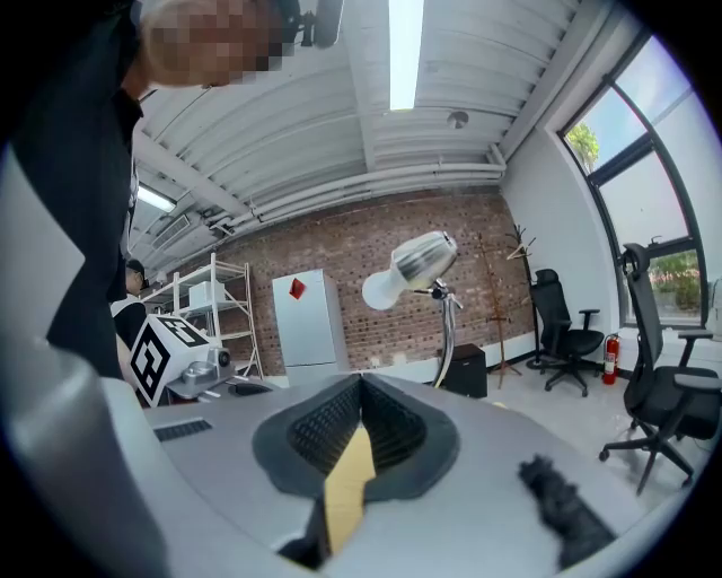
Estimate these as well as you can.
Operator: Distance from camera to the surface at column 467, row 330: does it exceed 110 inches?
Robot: No.
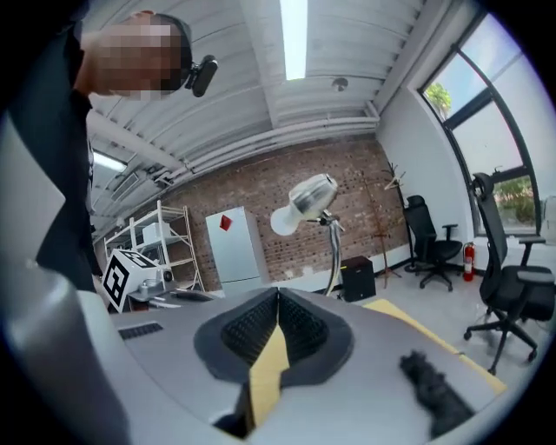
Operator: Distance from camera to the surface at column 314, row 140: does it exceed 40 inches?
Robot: Yes.
